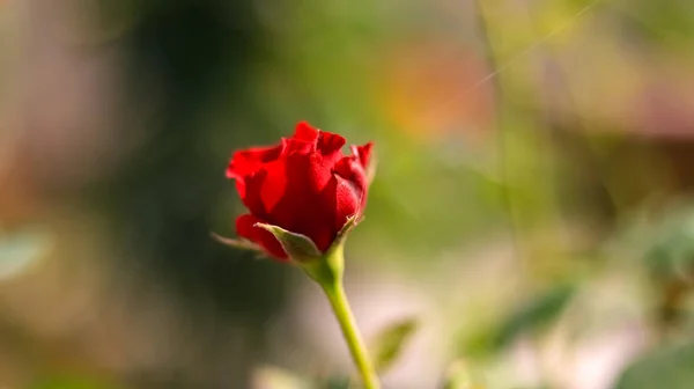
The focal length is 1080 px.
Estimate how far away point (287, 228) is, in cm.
27.0
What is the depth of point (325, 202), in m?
0.27
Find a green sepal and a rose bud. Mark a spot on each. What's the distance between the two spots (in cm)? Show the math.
Green sepal: pixel (294, 243), depth ≈ 27.2 cm
Rose bud: pixel (300, 193), depth ≈ 26.5 cm
Offset in the image plane ≈ 1.3 cm
Depth offset = 27.2 - 26.5 = 0.7 cm
Straight-line distance = √(offset in the image plane² + depth offset²) = √(1.3² + 0.7²) = 1.5 cm
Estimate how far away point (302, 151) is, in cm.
26.2
